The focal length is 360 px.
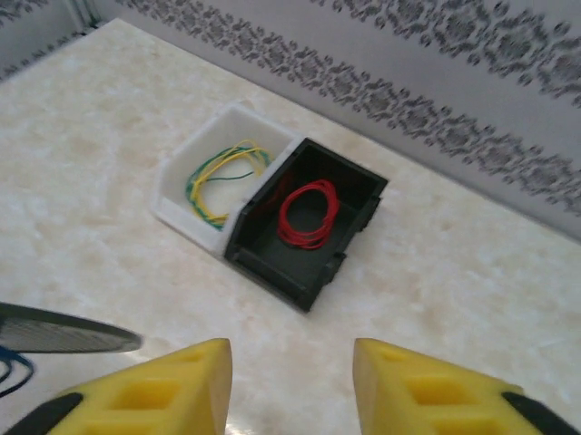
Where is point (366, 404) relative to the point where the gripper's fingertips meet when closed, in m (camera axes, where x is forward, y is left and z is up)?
(-0.012, -0.017, -0.007)

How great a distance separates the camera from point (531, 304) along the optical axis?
44.1 cm

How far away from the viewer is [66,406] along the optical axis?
0.060 meters

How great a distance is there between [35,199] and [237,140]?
0.289 meters

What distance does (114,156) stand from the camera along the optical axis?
53.1cm

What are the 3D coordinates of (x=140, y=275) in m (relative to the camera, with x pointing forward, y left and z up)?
(0.437, 0.185, -0.066)

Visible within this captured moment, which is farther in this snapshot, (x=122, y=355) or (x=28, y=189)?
(x=28, y=189)

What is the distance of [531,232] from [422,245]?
6.39 inches

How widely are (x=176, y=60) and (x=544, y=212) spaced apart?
651 millimetres

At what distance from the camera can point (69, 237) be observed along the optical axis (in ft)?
1.506

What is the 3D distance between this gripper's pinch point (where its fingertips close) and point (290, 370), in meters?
0.323

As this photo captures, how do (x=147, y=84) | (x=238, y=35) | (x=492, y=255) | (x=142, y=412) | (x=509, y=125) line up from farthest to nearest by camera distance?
1. (x=147, y=84)
2. (x=238, y=35)
3. (x=492, y=255)
4. (x=509, y=125)
5. (x=142, y=412)

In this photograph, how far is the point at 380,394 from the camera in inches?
2.74

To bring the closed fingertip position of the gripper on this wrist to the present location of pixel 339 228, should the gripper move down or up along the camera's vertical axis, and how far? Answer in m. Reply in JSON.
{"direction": "up", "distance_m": 0.025}

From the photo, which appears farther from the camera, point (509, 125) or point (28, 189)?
point (28, 189)

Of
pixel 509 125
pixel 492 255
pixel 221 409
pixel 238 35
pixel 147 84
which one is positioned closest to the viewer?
pixel 221 409

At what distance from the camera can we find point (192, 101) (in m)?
0.599

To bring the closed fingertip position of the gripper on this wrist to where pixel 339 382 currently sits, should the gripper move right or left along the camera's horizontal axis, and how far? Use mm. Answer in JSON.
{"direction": "right", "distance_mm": 53}

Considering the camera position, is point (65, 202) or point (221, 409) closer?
point (221, 409)

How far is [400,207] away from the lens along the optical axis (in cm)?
50.7

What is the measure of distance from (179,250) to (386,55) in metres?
0.368

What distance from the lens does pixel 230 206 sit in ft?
1.601

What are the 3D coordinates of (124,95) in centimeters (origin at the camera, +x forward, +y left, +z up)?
(59.9, 28.1, 21.3)

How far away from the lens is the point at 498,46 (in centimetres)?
38.3

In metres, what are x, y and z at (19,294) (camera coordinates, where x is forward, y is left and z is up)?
(0.418, 0.321, -0.086)

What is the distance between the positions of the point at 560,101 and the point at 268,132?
34.0cm

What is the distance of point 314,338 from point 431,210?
0.817 feet
